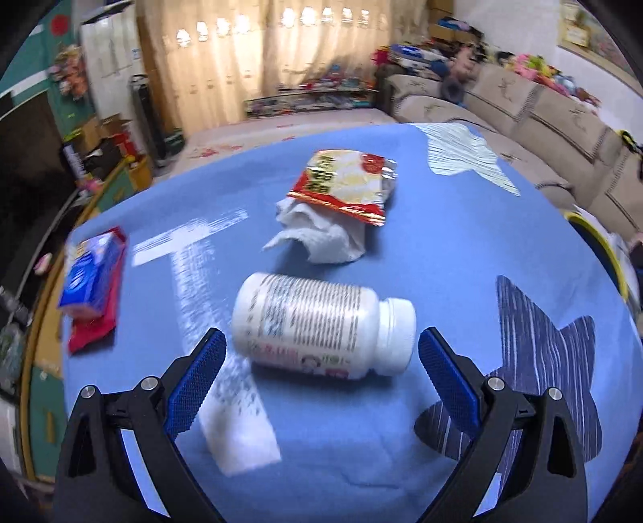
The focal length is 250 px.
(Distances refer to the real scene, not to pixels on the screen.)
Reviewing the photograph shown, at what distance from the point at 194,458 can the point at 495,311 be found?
0.214 m

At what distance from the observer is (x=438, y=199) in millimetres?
221

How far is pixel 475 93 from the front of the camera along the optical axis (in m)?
1.354

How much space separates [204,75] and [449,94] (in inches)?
88.44

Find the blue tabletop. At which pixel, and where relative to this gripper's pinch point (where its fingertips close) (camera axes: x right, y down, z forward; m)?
[442,250], offset (0.098, -0.047, 0.049)

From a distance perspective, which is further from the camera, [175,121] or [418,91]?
[175,121]

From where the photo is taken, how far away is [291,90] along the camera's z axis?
1974 mm

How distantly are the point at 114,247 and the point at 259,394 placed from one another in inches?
7.38

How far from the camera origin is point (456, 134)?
30.0 centimetres

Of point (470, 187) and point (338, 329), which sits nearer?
point (338, 329)

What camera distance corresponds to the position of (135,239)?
0.192 metres

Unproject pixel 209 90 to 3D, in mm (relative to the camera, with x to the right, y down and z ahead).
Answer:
(-1093, -1731, 1824)

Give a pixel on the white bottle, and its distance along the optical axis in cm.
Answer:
(322, 328), 9.6 cm

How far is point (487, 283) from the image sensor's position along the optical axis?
15.9cm

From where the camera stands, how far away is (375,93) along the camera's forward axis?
1.953 metres

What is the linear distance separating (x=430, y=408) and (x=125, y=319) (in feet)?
0.707

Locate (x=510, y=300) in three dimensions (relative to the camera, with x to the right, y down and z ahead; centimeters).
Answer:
(14.7, 2.7, 14.8)

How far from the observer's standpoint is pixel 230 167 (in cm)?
22.4

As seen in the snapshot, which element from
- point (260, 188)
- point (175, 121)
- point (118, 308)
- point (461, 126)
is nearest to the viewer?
point (118, 308)
